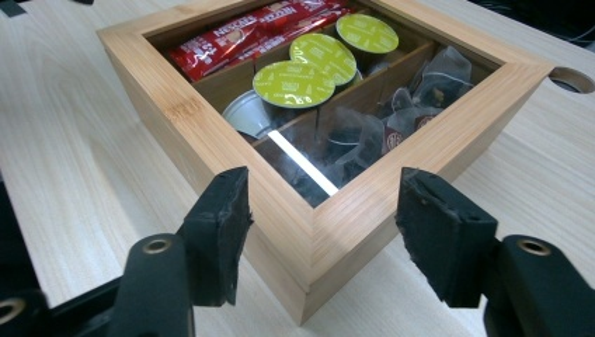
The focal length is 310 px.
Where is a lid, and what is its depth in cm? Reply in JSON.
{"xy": [364, 31], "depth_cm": 24.9}
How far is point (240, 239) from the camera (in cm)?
8.4
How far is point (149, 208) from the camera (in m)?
0.23
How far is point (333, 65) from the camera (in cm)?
23.0
